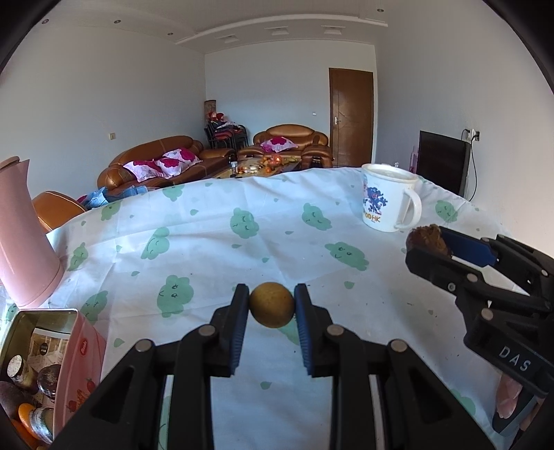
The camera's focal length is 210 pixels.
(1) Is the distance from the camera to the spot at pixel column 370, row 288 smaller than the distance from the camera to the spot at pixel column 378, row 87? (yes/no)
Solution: Yes
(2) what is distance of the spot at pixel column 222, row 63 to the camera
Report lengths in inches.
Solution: 129.6 in
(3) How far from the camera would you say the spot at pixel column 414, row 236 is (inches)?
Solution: 4.6 in
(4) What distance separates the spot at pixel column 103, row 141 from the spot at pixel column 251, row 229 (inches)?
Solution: 110.1 in
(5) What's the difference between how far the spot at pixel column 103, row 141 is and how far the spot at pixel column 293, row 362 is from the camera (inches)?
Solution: 65.4 in
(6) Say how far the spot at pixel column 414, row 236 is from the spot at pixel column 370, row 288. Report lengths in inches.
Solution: 4.3 in
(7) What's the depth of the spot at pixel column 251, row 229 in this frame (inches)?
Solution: 13.1 in
